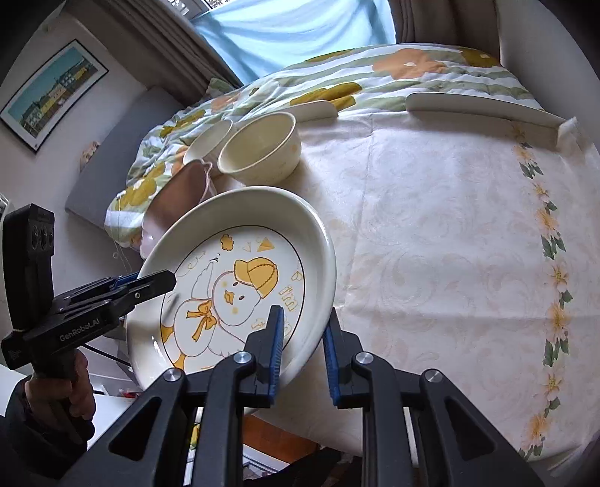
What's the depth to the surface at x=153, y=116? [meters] 1.095 m.
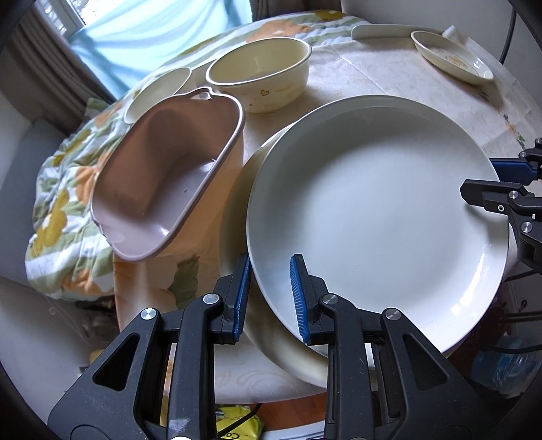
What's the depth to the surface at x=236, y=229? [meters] 0.129 m.
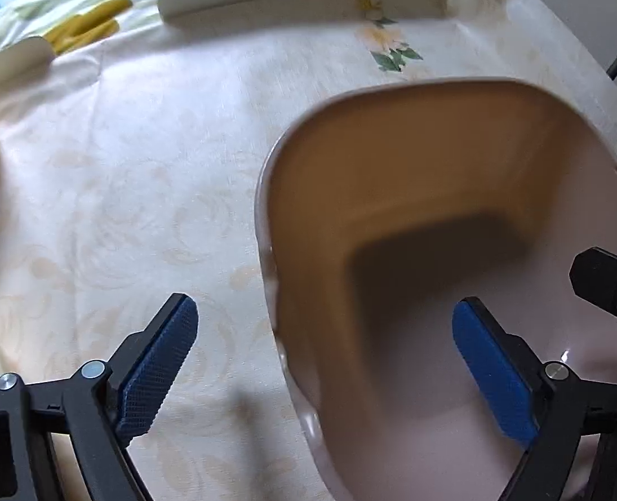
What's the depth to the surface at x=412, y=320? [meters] 0.140 m.
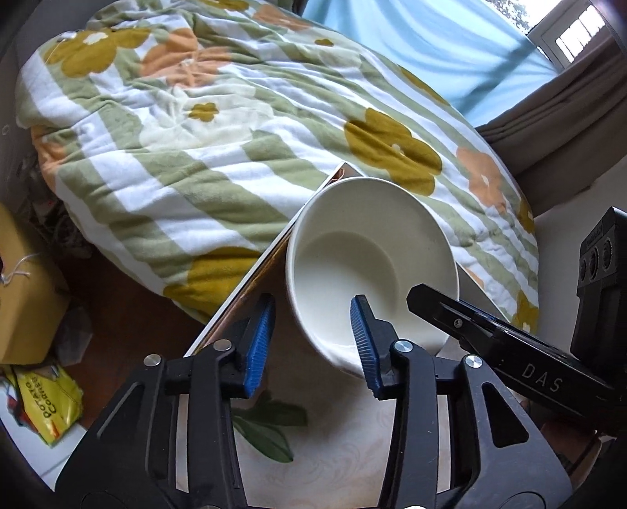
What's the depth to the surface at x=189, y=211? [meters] 0.321 m.
